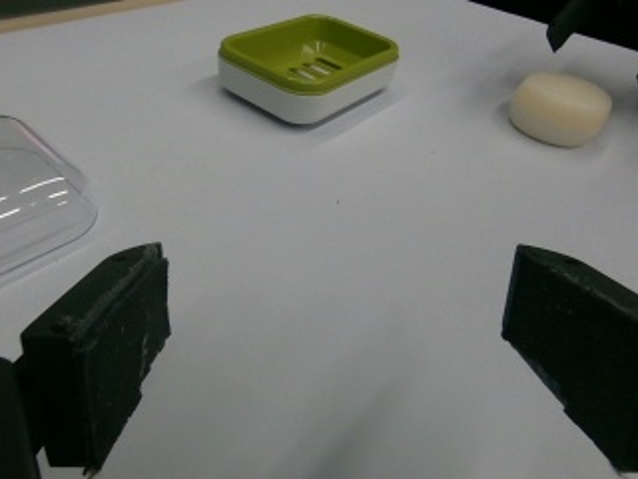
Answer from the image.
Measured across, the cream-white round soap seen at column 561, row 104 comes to seven centimetres.
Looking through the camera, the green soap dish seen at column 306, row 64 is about thirty-seven centimetres away.
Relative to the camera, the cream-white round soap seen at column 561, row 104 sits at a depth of thirty-two centimetres.
